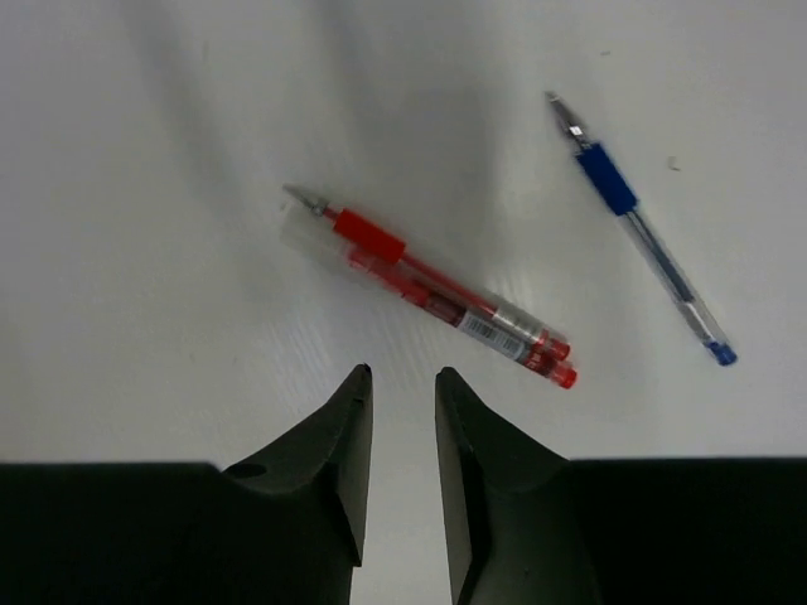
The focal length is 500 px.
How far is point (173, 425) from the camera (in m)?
0.244
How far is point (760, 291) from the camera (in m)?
0.208
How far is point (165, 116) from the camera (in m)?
0.196
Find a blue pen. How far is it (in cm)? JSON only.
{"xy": [607, 179], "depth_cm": 19.0}
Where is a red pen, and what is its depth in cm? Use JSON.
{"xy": [348, 223], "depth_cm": 20.1}
